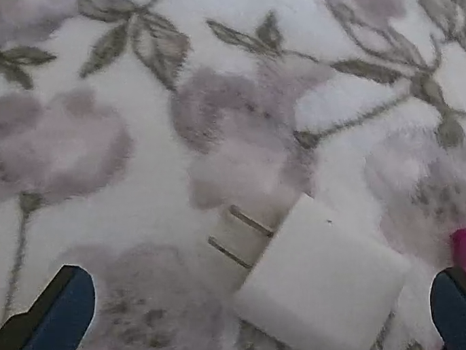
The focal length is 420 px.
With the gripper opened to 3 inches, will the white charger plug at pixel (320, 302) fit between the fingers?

Yes

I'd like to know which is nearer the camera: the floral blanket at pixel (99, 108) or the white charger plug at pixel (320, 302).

white charger plug

